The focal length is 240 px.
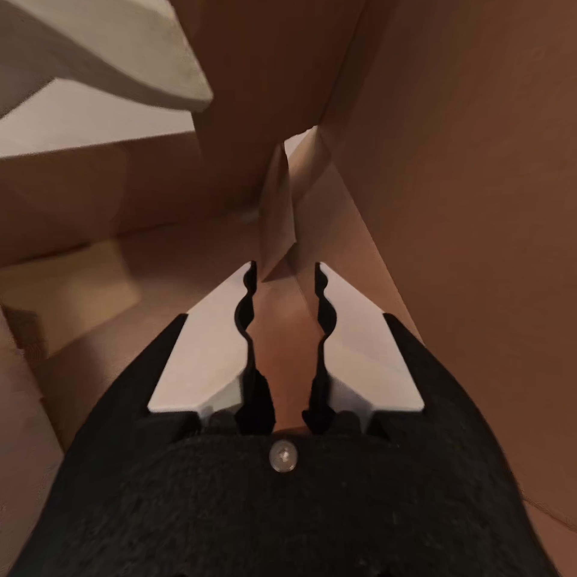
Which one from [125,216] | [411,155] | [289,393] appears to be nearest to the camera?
[411,155]

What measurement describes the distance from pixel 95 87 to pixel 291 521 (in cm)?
9.3

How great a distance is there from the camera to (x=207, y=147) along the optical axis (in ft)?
0.50

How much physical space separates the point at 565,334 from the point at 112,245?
0.975 feet

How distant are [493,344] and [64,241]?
29.7cm

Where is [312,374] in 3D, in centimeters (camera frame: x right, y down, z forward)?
(2.5, 8.9, 25.0)

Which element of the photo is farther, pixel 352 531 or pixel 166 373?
pixel 166 373

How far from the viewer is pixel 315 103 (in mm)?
151

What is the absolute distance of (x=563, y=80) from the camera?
0.07 m

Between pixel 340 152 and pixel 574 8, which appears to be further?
pixel 340 152

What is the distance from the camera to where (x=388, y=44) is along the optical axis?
11.1 centimetres

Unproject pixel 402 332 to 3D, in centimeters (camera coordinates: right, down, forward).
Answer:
(4.0, 1.5, 8.5)

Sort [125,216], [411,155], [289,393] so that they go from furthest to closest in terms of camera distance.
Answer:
[289,393], [125,216], [411,155]

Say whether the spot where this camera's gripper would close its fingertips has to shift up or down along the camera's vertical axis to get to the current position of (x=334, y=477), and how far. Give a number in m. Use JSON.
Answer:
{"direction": "down", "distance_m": 0.052}

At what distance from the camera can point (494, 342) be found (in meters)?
0.13

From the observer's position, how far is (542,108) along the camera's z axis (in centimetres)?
8.0

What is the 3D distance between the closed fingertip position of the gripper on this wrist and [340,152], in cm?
8.7

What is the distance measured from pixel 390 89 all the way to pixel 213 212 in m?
0.18

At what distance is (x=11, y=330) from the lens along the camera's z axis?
0.583 ft

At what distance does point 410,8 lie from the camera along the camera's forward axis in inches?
3.88

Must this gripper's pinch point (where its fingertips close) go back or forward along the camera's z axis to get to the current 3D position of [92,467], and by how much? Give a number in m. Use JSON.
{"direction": "back", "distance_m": 0.101}

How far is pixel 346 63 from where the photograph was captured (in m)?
0.14

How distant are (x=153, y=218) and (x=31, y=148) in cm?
11.4

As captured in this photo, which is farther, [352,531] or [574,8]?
[574,8]

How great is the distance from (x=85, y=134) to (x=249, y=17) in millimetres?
221

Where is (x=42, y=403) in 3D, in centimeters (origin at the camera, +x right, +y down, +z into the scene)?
(-17.9, 8.4, 17.6)

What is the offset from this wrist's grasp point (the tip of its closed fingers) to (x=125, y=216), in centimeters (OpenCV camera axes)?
(-12.9, -4.3, 4.1)
